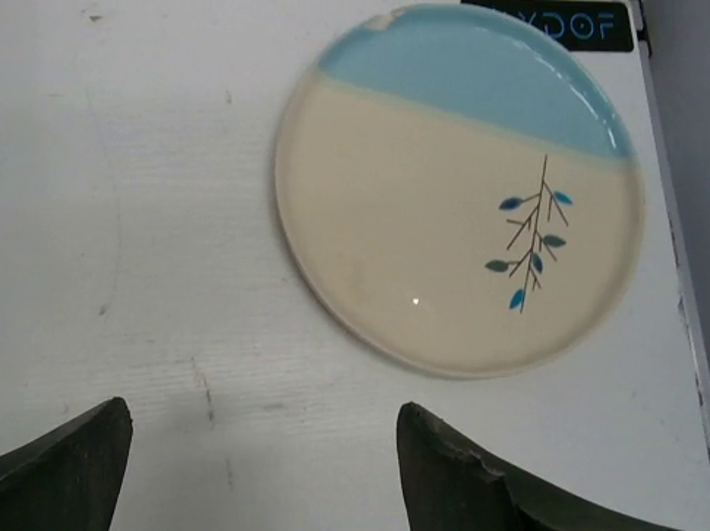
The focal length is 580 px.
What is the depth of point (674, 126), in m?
0.371
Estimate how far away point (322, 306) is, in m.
0.300
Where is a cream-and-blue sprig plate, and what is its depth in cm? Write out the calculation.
Pixel: (454, 183)
Edges: (339, 40), (573, 340)
Size in pixels = sqrt((573 - 339)^2 + (340 - 40)^2) = 380 px
Physical size: about 20.8 cm
Distance = focal length * physical size / size in pixels = 580 * 20.8 / 380 = 31.7 cm
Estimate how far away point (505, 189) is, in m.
0.316
